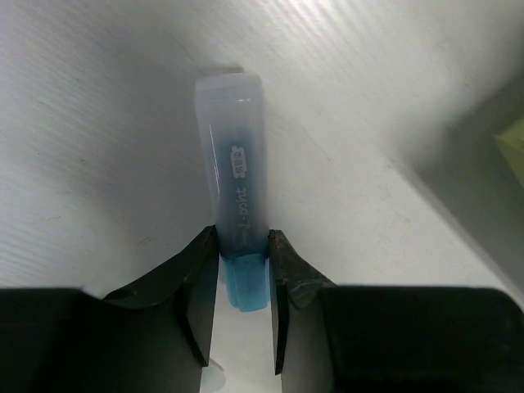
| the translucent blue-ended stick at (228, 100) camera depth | 11.0 cm |
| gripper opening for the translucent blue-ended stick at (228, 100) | 2.3 cm |
